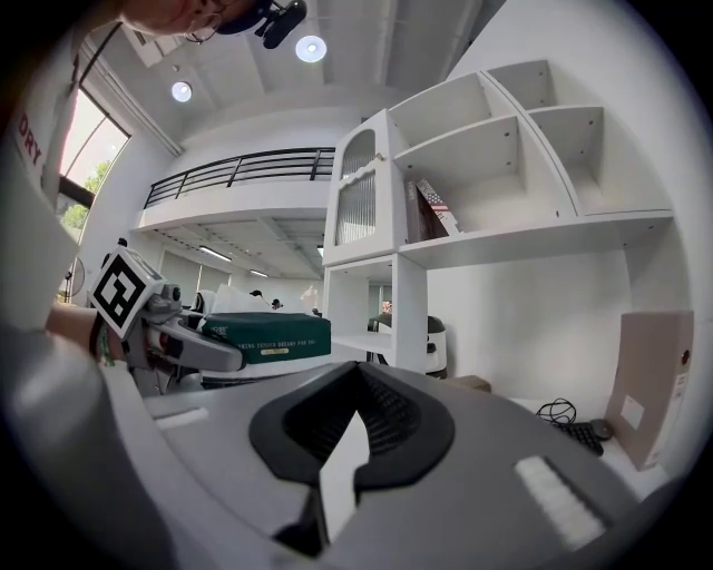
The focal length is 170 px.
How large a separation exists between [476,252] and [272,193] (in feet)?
8.386

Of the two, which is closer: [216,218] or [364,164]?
[364,164]

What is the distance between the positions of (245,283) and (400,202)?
22.713 ft

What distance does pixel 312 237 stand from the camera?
3408 millimetres

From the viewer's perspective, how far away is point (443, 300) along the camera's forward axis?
54.85 inches

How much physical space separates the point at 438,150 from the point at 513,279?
2.464 ft

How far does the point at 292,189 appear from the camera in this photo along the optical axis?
207.5 cm

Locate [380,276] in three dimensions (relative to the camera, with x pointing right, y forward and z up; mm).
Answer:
(86, 652, 17)

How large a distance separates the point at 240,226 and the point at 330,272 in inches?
131.43

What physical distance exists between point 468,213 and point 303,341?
0.648 m

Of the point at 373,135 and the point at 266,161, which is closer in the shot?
the point at 373,135

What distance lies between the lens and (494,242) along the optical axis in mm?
302

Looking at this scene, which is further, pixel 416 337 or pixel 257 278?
pixel 257 278

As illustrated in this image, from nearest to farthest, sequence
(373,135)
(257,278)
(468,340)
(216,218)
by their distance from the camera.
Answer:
(373,135) → (468,340) → (216,218) → (257,278)

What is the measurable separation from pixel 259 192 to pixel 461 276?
8.917 feet

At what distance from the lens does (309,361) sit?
0.188 meters

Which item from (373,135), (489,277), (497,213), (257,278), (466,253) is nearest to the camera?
(466,253)

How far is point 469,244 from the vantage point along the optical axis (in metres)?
0.329

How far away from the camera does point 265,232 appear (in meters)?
3.085

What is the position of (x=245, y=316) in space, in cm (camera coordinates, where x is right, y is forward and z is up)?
(-13.1, 17.1, -4.1)

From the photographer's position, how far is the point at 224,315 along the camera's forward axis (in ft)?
0.528

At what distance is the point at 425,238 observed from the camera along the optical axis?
46.8 centimetres

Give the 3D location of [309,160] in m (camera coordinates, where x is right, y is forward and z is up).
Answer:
(-0.819, 2.381, 1.996)
